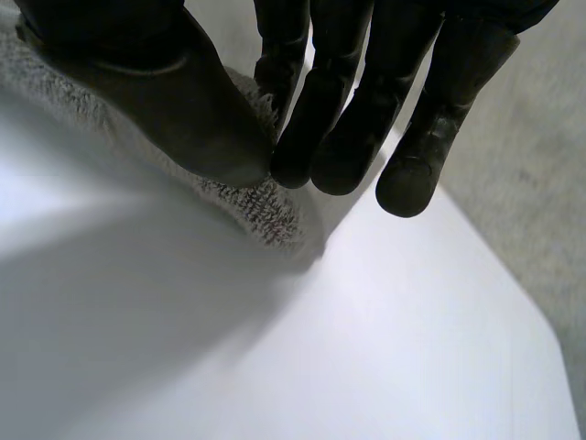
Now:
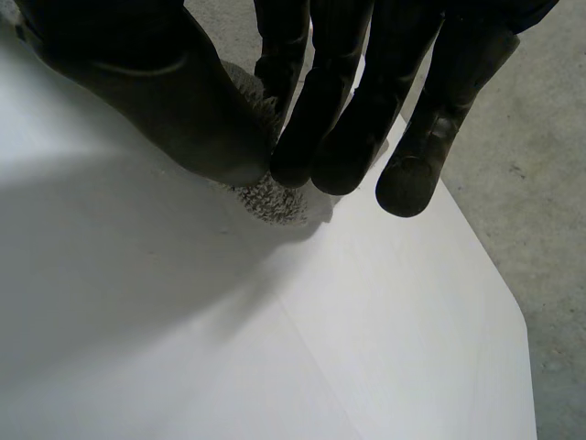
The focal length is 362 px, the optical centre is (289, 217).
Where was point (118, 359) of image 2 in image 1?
out of view
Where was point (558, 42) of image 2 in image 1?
[556, 39]
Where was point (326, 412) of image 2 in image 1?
out of view
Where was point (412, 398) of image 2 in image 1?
out of view
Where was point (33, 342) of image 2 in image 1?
out of view
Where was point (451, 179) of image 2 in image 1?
[458, 191]
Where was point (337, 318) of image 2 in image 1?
[335, 407]
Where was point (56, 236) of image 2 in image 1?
out of view
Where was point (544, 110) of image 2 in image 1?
[549, 111]
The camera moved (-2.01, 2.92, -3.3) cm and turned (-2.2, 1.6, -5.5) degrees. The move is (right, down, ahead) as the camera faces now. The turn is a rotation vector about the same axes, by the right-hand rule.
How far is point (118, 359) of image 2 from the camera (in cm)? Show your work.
Match in image 1: out of view, so can't triangulate
Estimated depth ≈ 12.4 cm
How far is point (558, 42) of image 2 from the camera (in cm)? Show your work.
Match in image 1: (556, 39)
Lens distortion: small
With the camera's turn undone = (556, 39) rotated by (2.2, -1.6, 5.5) degrees = (562, 51)
Shift in y = 51 - 42 = 9 px, too small to triangulate
Estimated depth ≈ 52.1 cm
